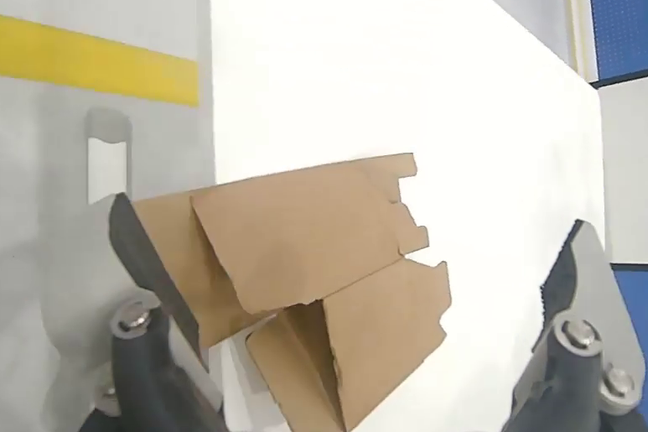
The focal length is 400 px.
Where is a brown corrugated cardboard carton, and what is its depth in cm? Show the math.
Pixel: (313, 246)
Opposite edges: (271, 176), (348, 430)
Apparent span = √((348 - 271)² + (430 - 176)²) = 265 px
Real span ≈ 14.7 cm
Distance = focal length · real span / apparent span = 400 · 14.7 / 265 = 22.2 cm
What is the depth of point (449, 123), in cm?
39.8
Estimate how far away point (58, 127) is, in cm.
64.1
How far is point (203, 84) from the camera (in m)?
0.21
